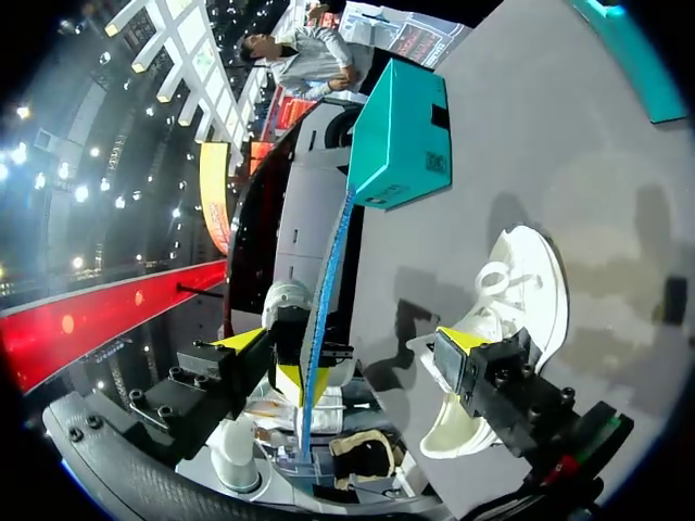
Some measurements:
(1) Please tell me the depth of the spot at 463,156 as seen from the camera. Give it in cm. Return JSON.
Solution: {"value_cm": 37.4}
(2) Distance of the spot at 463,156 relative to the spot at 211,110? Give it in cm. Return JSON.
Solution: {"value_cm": 636.9}
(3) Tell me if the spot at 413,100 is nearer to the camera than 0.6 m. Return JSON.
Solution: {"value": true}
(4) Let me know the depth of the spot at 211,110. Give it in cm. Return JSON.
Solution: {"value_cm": 421.7}
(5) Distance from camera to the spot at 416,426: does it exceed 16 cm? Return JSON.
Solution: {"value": true}
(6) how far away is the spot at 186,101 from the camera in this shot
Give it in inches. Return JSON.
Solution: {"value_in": 142.1}
